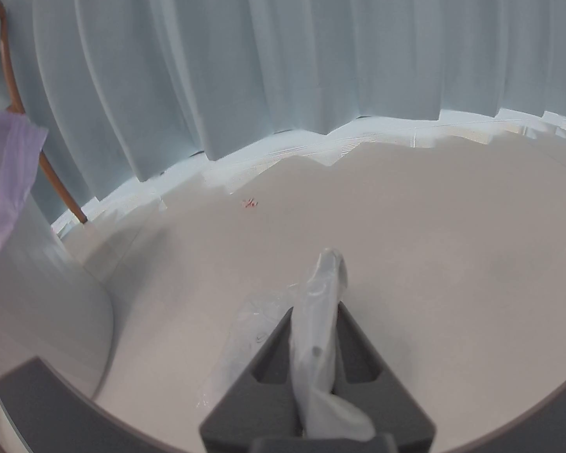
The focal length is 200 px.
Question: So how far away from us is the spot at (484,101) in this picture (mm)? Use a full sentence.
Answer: The camera is separated from the spot at (484,101) by 261 mm.

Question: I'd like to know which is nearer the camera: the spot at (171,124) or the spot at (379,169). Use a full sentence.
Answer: Looking at the spot at (171,124) and the spot at (379,169), what sits nearer the lens is the spot at (379,169).

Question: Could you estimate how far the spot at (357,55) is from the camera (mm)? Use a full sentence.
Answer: The spot at (357,55) appears at a camera distance of 293 mm.

